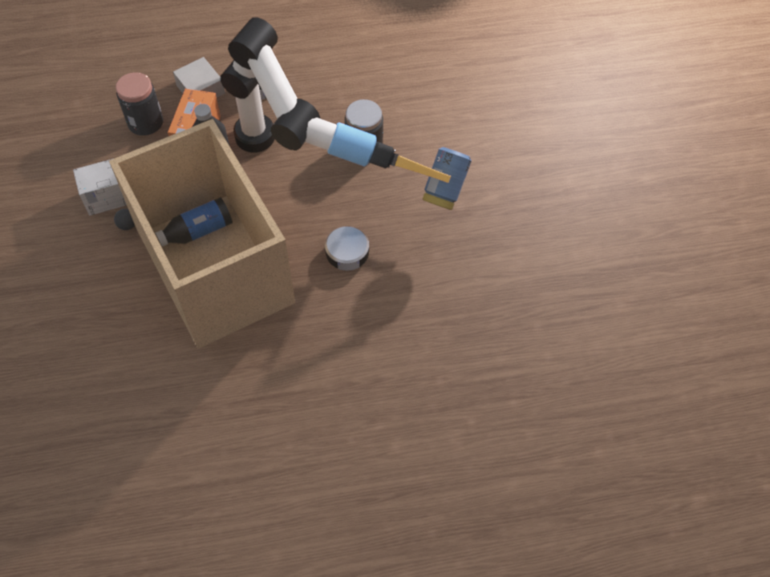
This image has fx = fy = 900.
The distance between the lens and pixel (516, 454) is 1.56 metres.
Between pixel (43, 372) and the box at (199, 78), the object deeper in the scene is the box at (199, 78).
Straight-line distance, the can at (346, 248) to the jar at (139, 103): 0.52 metres.
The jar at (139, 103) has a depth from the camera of 1.82 metres.
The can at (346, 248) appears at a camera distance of 1.73 metres.
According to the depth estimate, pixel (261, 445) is 1.56 metres from the camera.
